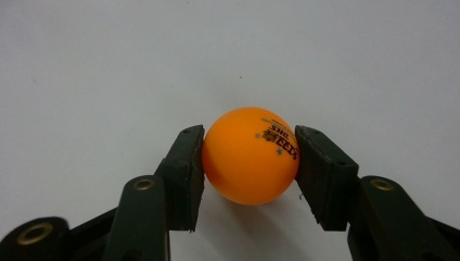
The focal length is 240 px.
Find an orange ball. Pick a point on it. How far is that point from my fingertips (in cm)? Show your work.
Where the fingertips would meet: at (248, 144), depth ≈ 11.2 cm
Orange ball: at (250, 153), depth ≈ 7.0 cm
Ahead = object depth - fingertip depth = 7.0 - 11.2 = -4.2 cm
Right of the fingertips ≈ -0.3 cm
Down from the fingertips ≈ 0.0 cm
Straight-line distance = √(ahead² + right² + down²) = √((-4.2)² + (-0.3)² + 0.0²) = 4.2 cm
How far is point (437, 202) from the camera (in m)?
0.126
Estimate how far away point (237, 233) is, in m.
0.117
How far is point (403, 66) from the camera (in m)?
0.170
